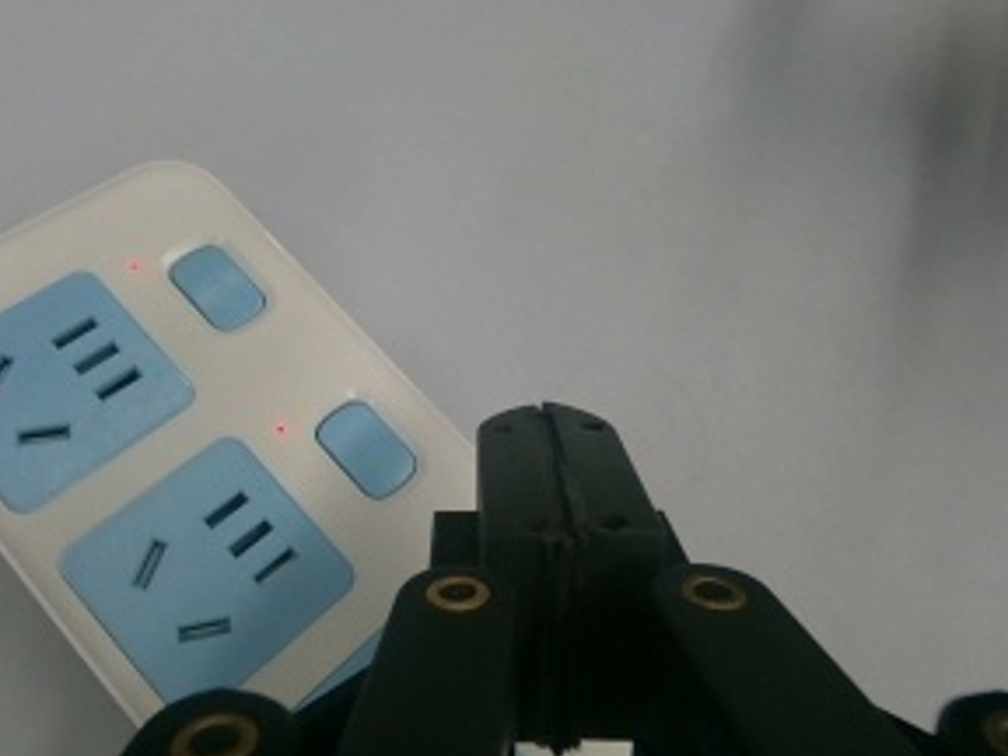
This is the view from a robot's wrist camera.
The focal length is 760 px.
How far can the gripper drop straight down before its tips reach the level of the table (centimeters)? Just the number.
5.4
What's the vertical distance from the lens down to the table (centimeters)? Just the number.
15.7
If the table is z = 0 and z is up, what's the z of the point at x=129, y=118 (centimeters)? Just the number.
0.0
